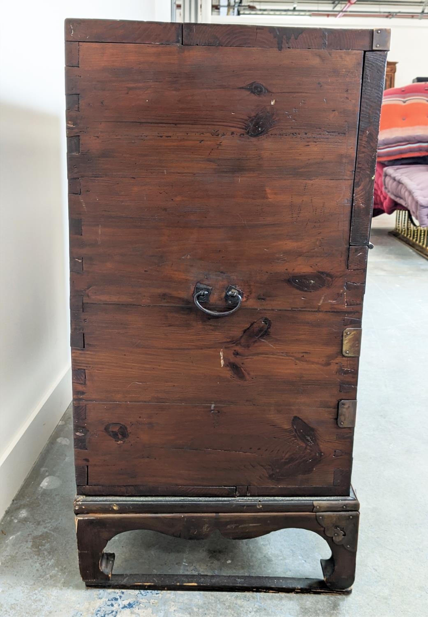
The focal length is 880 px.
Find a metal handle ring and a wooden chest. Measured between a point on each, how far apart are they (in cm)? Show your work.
Metal handle ring: pixel (216, 313), depth ≈ 143.3 cm
Wooden chest: pixel (216, 266), depth ≈ 142.8 cm
Difference in the image plane ≈ 7.6 cm
Depth difference = 143.3 - 142.8 = 0.5 cm
Straight-line distance = sqrt(difference in the image plane^2 + depth difference^2) = sqrt(7.6^2 + 0.5^2) = 7.6 cm
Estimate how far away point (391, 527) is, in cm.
176.5
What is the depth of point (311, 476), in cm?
153.6
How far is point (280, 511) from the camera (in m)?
1.538
